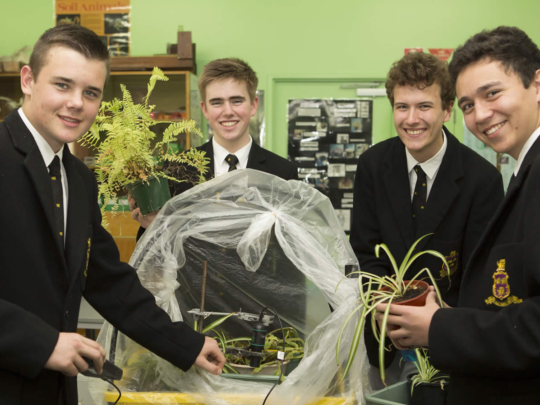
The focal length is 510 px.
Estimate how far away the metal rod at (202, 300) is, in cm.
135.1
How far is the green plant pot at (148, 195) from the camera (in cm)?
135.5
